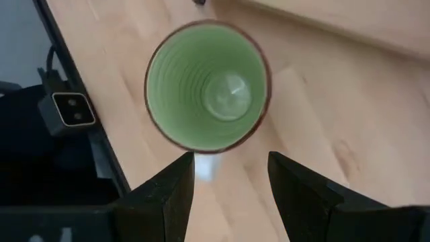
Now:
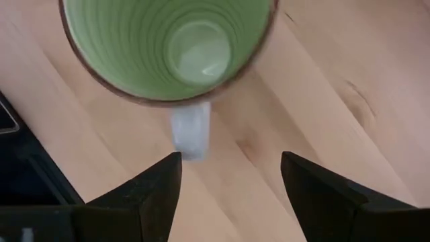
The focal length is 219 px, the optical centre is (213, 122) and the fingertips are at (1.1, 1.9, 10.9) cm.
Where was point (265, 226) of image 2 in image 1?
[252, 231]
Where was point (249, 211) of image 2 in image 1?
[243, 218]
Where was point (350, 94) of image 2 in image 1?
[341, 149]
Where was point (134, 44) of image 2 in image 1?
[183, 95]
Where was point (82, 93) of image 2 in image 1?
[140, 105]
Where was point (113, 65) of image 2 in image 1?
[164, 109]
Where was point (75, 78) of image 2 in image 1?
[138, 95]
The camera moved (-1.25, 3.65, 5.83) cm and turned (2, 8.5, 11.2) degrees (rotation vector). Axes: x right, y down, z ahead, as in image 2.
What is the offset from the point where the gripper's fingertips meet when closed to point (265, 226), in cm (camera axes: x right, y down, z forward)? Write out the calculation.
Match in image 1: (252, 231)
Lens distortion: small
Without the rotation = (252, 231) rotated by (-2, -8.5, -11.2) degrees = (241, 232)
Parallax in x = 241 − 265 = -24 px
Pixels from centre = 241 − 213 = 28 px
Depth = (focal length × move right − pixels from centre × move ahead) ÷ parallax = (219 × (-1.25) − 28 × 5.83) ÷ (-24) = (-273.75 − 163.24) ÷ (-24) = -436.99 ÷ (-24) = 18.2 cm
Right of the camera = (x − centre x) × depth ÷ focal length = (265 − 213) × 18.2 ÷ 219 = 4.3 cm
Down from the camera = (y − centre y) × depth ÷ focal length = (226 − 122) × 18.2 ÷ 219 = 8.6 cm
From the fingertips = (right, down, depth) − fingertips = (4.3, 8.6, 18.2) − (1.1, 1.9, 10.9) = (3.2, 6.7, 7.3) cm
Is that point where the fingertips would close? no
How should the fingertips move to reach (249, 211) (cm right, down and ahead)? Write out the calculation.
Match in image 1: (243, 218)
Lens distortion: small
Without the rotation = (243, 218) rotated by (-2, -8.5, -11.2) degrees = (230, 221)
Parallax in x = 230 − 249 = -19 px
Pixels from centre = 230 − 213 = 17 px
Depth = (focal length × move right − pixels from centre × move ahead) ÷ parallax = (219 × (-1.25) − 17 × 5.83) ÷ (-19) = (-273.75 − 99.11) ÷ (-19) = -372.86 ÷ (-19) = 19.6 cm
Right of the camera = (x − centre x) × depth ÷ focal length = (249 − 213) × 19.6 ÷ 219 = 3.2 cm
Down from the camera = (y − centre y) × depth ÷ focal length = (211 − 122) × 19.6 ÷ 219 = 8.0 cm
From the fingertips = (right, down, depth) − fingertips = (3.2, 8.0, 19.6) − (1.1, 1.9, 10.9) = (2.1, 6.1, 8.7) cm
Is that point where the fingertips would close? no
